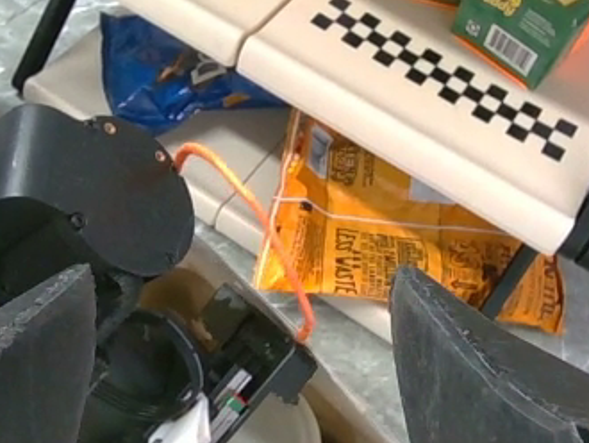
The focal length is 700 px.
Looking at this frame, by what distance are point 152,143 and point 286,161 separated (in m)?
0.35

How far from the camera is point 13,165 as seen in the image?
0.20m

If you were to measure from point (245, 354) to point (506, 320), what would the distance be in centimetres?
37.1

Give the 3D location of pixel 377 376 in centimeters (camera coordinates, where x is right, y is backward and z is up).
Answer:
(6.8, -59.0, -12.7)

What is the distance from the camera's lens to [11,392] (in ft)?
0.33

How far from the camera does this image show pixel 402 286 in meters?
0.14

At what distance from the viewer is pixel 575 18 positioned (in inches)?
16.31

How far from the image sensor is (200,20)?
45.4cm

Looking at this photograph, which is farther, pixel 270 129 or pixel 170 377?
pixel 270 129

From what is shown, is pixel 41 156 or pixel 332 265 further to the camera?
pixel 332 265

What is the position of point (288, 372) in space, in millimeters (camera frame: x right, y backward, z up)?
(-3, -290, -61)

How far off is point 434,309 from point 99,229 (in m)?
0.12

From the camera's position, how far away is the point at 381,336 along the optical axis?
604mm

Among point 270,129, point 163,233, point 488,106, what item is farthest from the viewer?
point 270,129

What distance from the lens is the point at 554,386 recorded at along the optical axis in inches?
3.35

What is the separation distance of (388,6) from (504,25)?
8.4 centimetres

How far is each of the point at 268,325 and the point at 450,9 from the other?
29.7 cm

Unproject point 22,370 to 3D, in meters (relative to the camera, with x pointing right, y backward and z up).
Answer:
(-0.040, -0.104, -0.022)

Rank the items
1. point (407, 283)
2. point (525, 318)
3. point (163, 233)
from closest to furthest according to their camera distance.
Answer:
point (407, 283)
point (163, 233)
point (525, 318)

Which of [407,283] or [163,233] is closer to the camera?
[407,283]

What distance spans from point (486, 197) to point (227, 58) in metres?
0.18

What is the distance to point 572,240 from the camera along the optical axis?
41.2cm

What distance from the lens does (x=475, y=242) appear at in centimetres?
60.0
